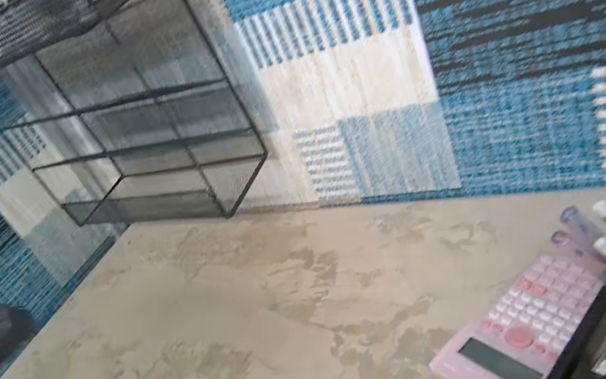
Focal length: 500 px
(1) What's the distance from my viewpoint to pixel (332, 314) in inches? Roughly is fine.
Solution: Pixel (332, 314) sits about 20 inches away.
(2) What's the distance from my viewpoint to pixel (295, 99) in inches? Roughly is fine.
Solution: Pixel (295, 99) sits about 25 inches away.
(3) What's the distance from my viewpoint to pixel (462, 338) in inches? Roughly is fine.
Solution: Pixel (462, 338) sits about 16 inches away.
